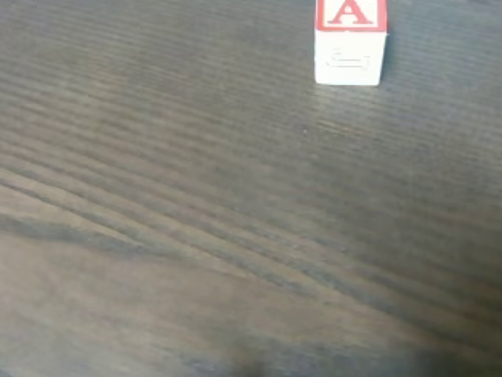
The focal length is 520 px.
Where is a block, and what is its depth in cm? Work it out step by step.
Position in the image: (348, 5)
Endpoints: (315, 36), (385, 36)
Size in pixels = 385 - 315 = 70 px
Real size: about 2.9 cm
Depth = focal length * real size / size in pixels = 520 * 2.9 / 70 = 21.5 cm
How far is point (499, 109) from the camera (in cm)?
23.3
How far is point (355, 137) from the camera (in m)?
0.227
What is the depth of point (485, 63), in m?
0.246
